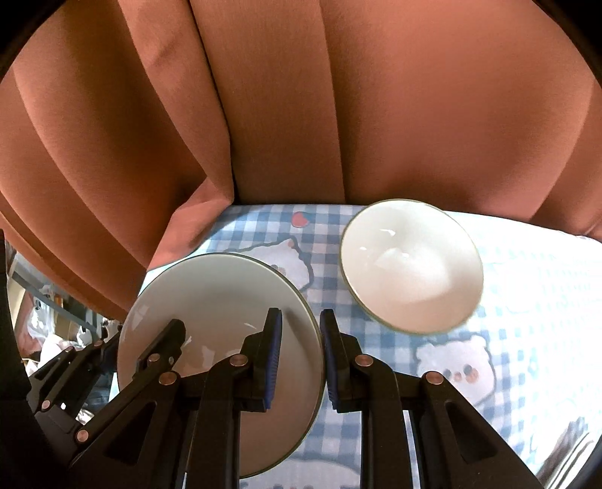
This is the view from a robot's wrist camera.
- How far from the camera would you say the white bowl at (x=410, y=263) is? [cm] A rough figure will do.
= 20
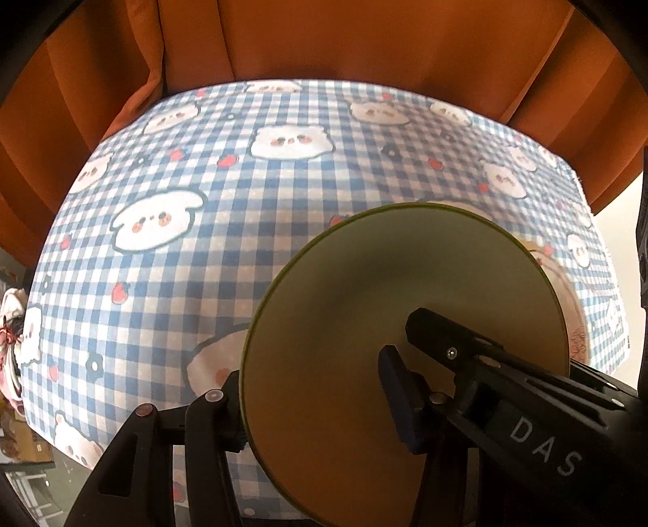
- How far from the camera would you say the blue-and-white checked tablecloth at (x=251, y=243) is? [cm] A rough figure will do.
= 21
